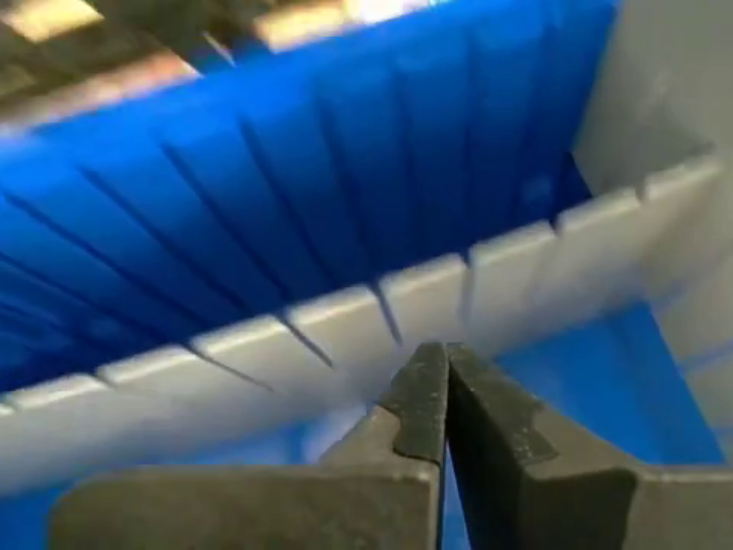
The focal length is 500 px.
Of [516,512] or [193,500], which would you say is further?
[516,512]

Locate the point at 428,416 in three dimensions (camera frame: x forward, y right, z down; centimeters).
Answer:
(6.9, 0.9, 2.0)

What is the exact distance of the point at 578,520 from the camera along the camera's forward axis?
0.043 m

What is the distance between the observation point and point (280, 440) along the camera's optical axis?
29.9 centimetres

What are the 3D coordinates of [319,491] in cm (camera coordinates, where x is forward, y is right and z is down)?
(3.4, -0.3, 1.5)

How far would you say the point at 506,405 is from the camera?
0.235ft

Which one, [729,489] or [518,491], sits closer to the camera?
[729,489]

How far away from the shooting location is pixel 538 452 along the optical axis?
58 millimetres

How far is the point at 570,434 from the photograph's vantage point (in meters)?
0.063

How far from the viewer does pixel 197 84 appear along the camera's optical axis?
0.164 m

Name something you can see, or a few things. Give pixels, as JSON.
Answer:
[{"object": "divider", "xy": [362, 327]}]

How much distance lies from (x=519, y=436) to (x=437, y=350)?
0.038 meters

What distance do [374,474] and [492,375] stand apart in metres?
0.054

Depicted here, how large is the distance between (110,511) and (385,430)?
0.036 metres

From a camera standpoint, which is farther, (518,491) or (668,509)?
(518,491)

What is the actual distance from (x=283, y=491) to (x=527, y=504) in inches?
1.30

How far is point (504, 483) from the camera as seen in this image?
0.062m

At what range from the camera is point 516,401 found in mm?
73
